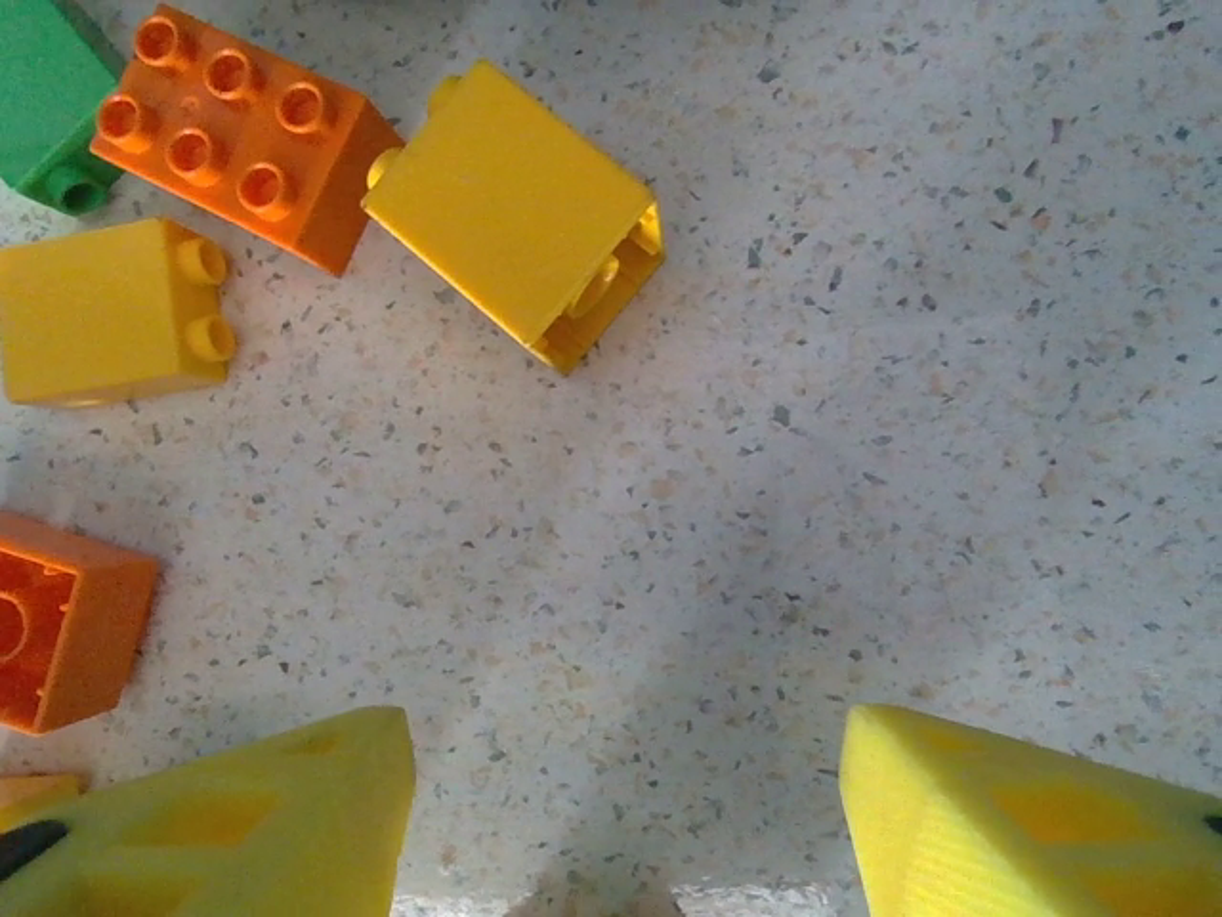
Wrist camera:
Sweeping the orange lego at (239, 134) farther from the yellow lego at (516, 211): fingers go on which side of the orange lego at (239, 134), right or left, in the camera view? right
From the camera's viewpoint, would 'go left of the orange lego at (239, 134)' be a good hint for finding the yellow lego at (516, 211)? no
